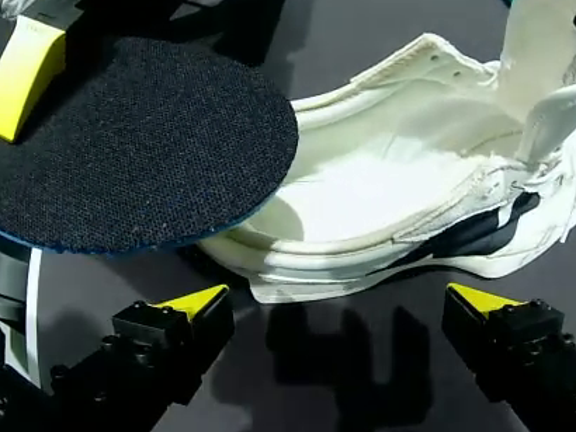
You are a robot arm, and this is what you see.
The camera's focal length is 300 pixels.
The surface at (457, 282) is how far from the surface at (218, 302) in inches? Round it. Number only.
6
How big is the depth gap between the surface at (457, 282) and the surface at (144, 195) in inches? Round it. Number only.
3
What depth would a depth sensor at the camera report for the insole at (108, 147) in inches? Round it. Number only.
3
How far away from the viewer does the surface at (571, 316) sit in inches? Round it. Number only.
5
